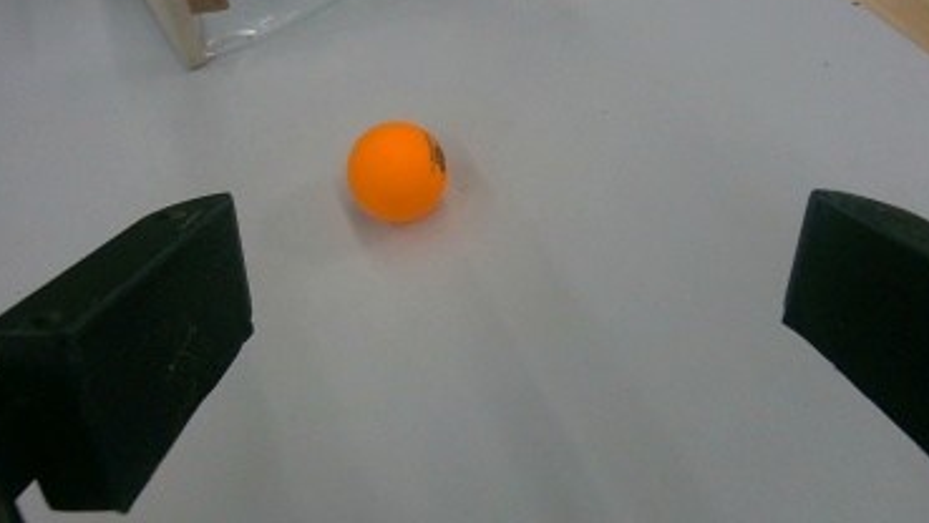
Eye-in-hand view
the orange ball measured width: 3.8 cm
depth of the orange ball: 20.7 cm
